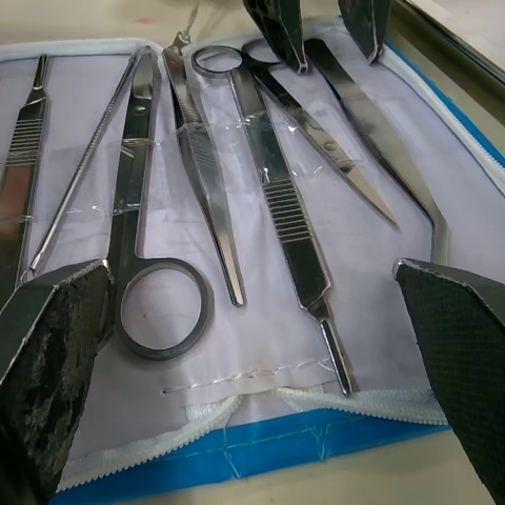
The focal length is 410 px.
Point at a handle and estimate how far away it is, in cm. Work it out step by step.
Position in the image: (143, 267)
Edge pixels: (115, 306), (208, 311)
Size in the image = √((208 - 115)² + (311 - 306)²) = 93 px
Actual size ≈ 2.3 cm
Distance = focal length · actual size / size in the image = 410 · 2.3 / 93 = 10.1 cm
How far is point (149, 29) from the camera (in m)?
0.188
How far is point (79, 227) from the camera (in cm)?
11.5
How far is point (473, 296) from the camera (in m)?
0.069
